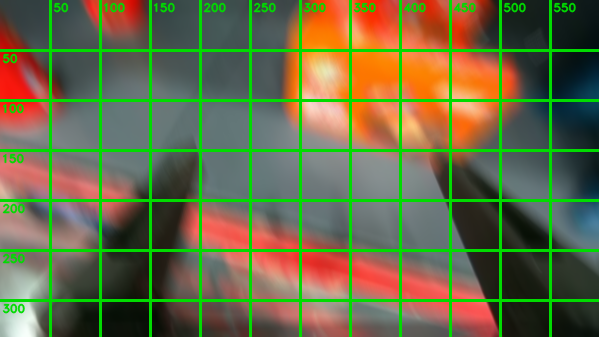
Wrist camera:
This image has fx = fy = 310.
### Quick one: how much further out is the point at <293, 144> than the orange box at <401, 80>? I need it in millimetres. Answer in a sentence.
The camera's distance to the point at <293, 144> is greater than its distance to the orange box at <401, 80> by 64 mm.

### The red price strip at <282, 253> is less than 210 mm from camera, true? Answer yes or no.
No

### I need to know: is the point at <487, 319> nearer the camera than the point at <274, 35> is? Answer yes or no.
Yes

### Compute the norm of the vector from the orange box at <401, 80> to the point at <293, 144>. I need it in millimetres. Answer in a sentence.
Going straight from the orange box at <401, 80> to the point at <293, 144> covers 117 mm.

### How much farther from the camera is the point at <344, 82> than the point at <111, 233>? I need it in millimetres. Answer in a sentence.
With the point at <111, 233> set to zero depth, the point at <344, 82> sits at 184 mm.

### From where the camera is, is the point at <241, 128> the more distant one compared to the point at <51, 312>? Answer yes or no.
Yes

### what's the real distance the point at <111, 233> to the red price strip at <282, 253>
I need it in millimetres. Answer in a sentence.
The estimated distance from the red price strip at <282, 253> to the point at <111, 233> is 201 mm.

